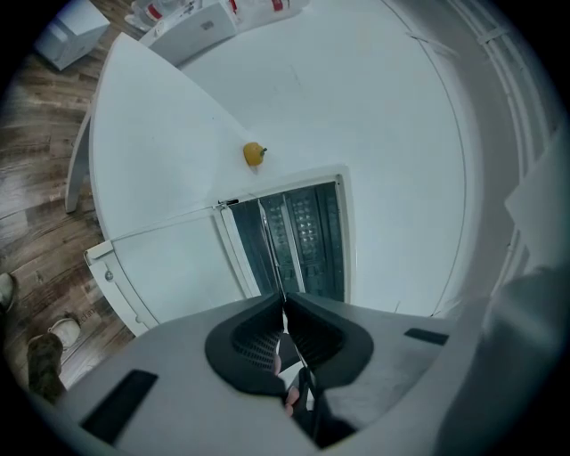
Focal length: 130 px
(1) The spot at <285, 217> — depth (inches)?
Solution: Its depth is about 12.0 in.
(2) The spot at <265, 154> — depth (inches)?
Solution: Its depth is about 22.9 in.
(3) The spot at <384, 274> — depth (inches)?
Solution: Its depth is about 28.2 in.
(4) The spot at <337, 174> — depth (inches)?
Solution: Its depth is about 8.4 in.
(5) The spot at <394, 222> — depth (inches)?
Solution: Its depth is about 24.2 in.
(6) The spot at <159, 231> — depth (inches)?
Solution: Its depth is about 5.3 in.
